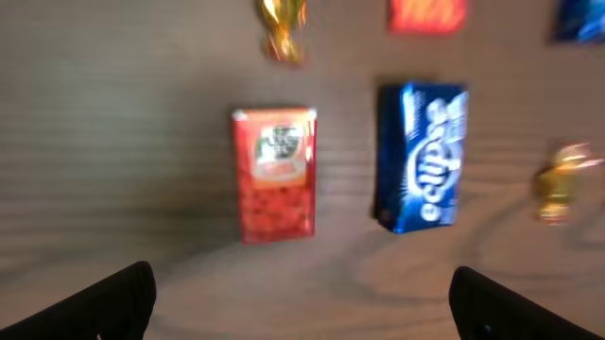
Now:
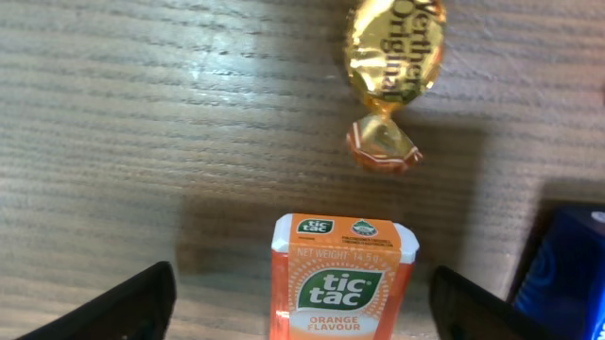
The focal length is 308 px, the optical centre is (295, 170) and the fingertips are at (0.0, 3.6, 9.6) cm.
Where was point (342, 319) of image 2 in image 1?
[285, 165]
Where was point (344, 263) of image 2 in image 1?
[277, 122]
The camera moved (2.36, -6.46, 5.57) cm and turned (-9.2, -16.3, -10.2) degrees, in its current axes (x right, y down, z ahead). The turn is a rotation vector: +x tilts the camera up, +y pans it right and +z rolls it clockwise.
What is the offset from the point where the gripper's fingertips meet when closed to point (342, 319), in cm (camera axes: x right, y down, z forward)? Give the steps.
Same point in image 1: (285, 165)
Lens distortion: small
Without the rotation = (285, 165) rotated by (9.2, 16.3, 10.2) degrees = (380, 120)
Shift in y = 120 − 319 = -199 px
Pixels from centre = 120 − 170 = -50 px
Depth = (focal length × move down − pixels from centre × move ahead) ÷ shift = (308 × (-6.46) − (-50) × 5.57) ÷ (-199) = (-1989.68 − (-278.5)) ÷ (-199) = -1711.18 ÷ (-199) = 8.6 cm
Right of the camera = (x − centre x) × depth ÷ focal length = (342 − 295) × 8.6 ÷ 308 = 1.3 cm
Down from the camera = (y − centre y) × depth ÷ focal length = (319 − 170) × 8.6 ÷ 308 = 4.2 cm
Offset = (right, down, depth) − fingertips = (1.3, 4.2, 8.6) − (0.0, 3.6, 9.6) = (1.3, 0.6, -1.0) cm
Would closing now pinch that exact spot? yes
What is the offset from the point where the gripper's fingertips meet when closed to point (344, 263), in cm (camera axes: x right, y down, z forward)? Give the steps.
Same point in image 1: (277, 122)
Lens distortion: small
Without the rotation = (277, 122) rotated by (9.2, 16.3, 10.2) degrees = (381, 73)
Shift in y = 73 − 263 = -190 px
Pixels from centre = 73 − 170 = -97 px
Depth = (focal length × move down − pixels from centre × move ahead) ÷ shift = (308 × (-6.46) − (-97) × 5.57) ÷ (-190) = (-1989.68 − (-540.29)) ÷ (-190) = -1449.39 ÷ (-190) = 7.6 cm
Right of the camera = (x − centre x) × depth ÷ focal length = (344 − 295) × 7.6 ÷ 308 = 1.2 cm
Down from the camera = (y − centre y) × depth ÷ focal length = (263 − 170) × 7.6 ÷ 308 = 2.3 cm
Offset = (right, down, depth) − fingertips = (1.2, 2.3, 7.6) − (0.0, 3.6, 9.6) = (1.2, -1.3, -2.0) cm
Would closing now pinch that exact spot? no
